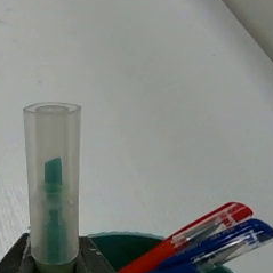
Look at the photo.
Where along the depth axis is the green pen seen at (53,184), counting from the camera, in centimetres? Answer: roughly 10.2 centimetres
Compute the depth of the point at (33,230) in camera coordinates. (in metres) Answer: roughly 0.108 metres
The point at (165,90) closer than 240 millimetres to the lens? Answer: no
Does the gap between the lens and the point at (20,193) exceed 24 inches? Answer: no
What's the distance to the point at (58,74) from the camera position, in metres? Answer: roughly 0.402 metres
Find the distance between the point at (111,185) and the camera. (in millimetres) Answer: roughly 344 millimetres
